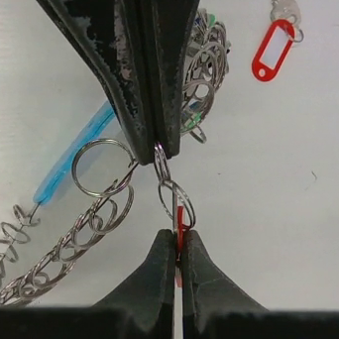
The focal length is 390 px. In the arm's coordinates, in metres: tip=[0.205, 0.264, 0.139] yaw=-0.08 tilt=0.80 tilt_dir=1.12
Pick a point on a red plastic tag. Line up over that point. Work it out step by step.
Red plastic tag: pixel (274, 51)
Spot straight below the gripper: (114, 190)
Offset right in the image ≈ 0.121 m
Offset up in the image ≈ 0.101 m
Image right, in the arm's axes = (cos(yaw), sin(yaw)) = (cos(-0.08), sin(-0.08)) = (0.997, -0.080)
Image up, in the arm's axes = (-sin(yaw), cos(yaw)) = (0.080, 0.997)
Move = offset right × image right + offset up × image up = 0.121 × (0.997, -0.080) + 0.101 × (0.080, 0.997) = (0.129, 0.091) m
New position = tip + move = (0.205, 0.264) + (0.129, 0.091) = (0.334, 0.355) m
Length of the move = √(0.129² + 0.091²) = 0.158 m
Already lined up (within 0.02 m)? 0.158 ≥ 0.02, so no
